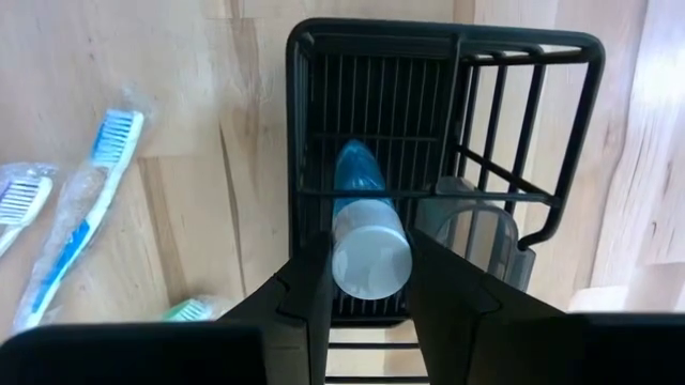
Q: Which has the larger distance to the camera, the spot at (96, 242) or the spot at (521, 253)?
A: The spot at (96, 242).
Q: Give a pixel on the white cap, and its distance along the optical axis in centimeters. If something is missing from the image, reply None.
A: (364, 231), 8.8 cm
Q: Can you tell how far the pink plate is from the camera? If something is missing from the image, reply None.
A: None
